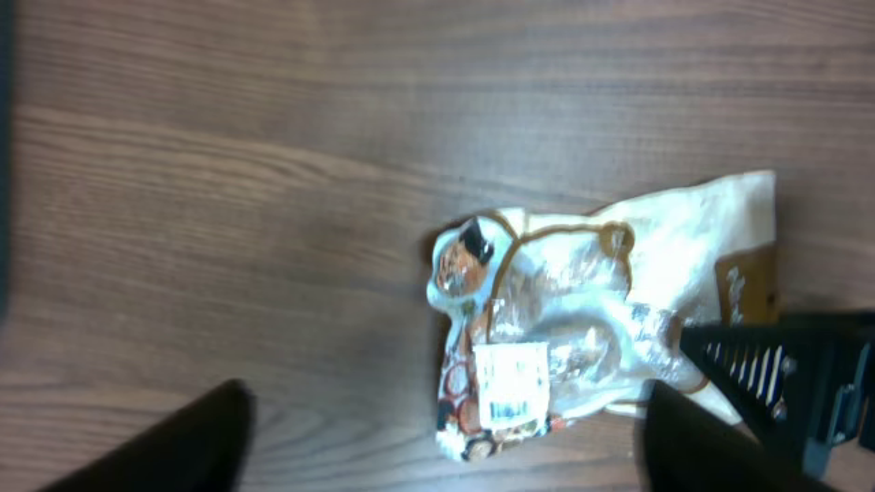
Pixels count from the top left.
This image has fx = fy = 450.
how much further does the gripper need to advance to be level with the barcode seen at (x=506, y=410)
0.116 m ahead.
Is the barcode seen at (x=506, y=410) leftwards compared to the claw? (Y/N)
N
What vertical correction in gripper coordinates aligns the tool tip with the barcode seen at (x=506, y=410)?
The gripper should go 0.123 m down.
